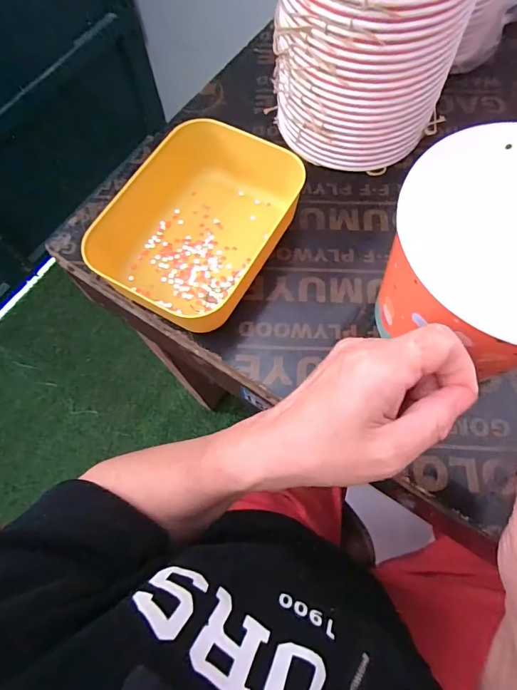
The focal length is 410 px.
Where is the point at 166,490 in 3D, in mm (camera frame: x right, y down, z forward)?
(-64, 100, 281)

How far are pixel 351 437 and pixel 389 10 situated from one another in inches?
12.26

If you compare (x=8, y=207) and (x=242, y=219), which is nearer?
(x=242, y=219)

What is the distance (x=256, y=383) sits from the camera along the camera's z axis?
1.177ft

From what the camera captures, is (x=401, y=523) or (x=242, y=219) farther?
(x=401, y=523)

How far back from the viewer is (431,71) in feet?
1.21

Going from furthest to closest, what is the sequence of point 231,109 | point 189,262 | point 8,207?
point 8,207, point 231,109, point 189,262

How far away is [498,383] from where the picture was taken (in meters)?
0.36

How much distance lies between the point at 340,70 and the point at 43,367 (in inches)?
49.19

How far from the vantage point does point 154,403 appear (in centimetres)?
120.6

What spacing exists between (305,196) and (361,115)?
3.51 inches

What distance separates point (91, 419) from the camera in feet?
3.93

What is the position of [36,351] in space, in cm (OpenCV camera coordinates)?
(-74.5, 2.3, 137.0)

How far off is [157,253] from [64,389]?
3.294 ft

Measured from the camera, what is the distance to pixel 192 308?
15.04 inches

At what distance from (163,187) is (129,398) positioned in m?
0.90

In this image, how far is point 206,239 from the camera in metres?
0.41

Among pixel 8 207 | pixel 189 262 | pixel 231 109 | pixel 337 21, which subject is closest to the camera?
pixel 337 21

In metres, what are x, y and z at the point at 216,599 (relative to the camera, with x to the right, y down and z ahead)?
(-0.023, 0.136, 0.218)

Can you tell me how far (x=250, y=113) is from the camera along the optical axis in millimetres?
479

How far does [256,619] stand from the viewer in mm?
226

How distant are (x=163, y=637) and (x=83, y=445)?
1.10 meters

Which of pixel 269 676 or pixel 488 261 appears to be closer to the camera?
pixel 269 676
